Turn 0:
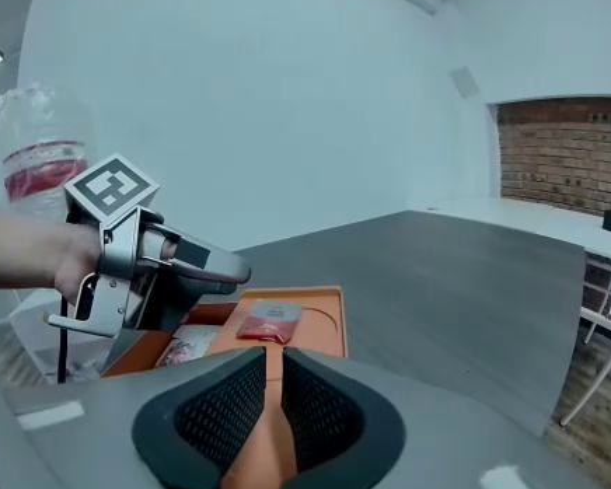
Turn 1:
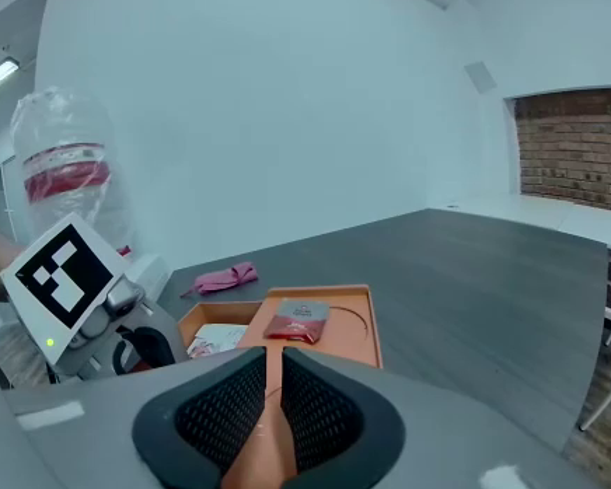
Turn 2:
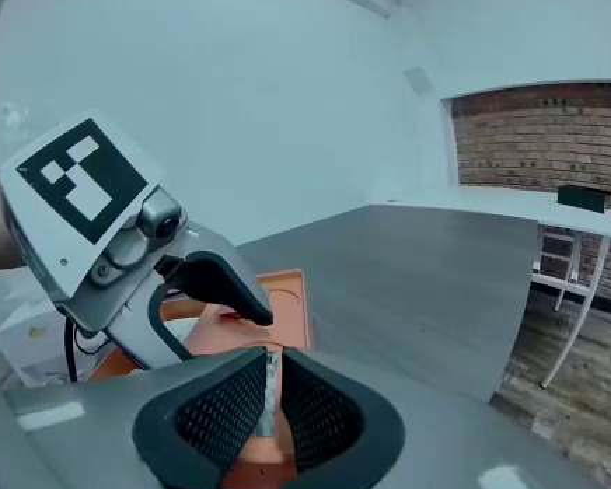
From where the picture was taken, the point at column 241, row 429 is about 7.5 cm away.
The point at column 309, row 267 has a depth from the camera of 50.0 cm.
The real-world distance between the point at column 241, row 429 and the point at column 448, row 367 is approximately 22.4 cm.
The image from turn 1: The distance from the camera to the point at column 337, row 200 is 79.8 cm.
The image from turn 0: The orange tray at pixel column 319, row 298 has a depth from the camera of 25.6 cm.
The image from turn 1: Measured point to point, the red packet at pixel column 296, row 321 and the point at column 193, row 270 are 52.8 cm apart.
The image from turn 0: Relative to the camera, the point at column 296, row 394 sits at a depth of 8.7 cm.
